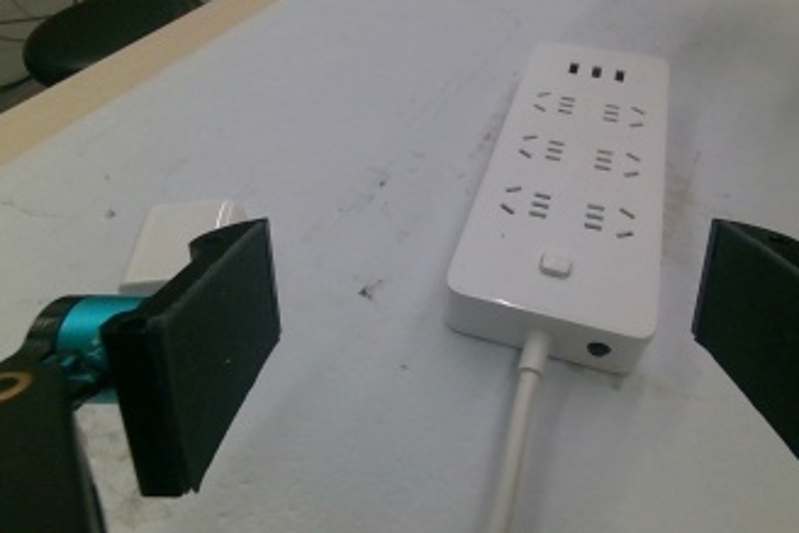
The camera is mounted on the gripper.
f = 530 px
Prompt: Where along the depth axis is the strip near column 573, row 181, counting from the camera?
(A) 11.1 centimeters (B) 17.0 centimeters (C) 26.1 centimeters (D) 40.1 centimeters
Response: (C) 26.1 centimeters

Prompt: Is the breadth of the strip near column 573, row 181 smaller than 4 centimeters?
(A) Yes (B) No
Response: (B) No

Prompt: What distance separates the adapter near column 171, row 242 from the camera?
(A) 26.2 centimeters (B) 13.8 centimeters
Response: (A) 26.2 centimeters

